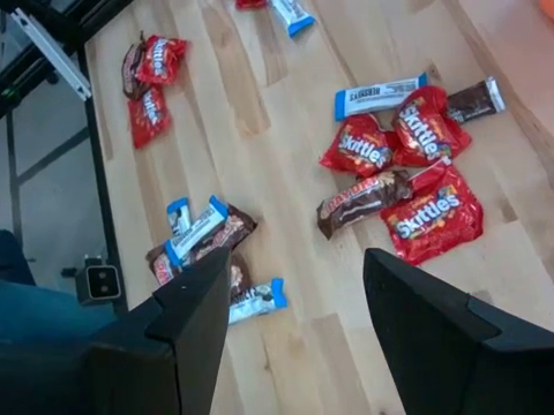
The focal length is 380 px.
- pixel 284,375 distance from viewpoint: 0.38 meters
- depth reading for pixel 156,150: 0.51 meters
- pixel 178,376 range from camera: 0.06 meters
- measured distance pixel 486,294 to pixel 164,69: 0.46 meters
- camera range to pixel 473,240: 0.32 meters
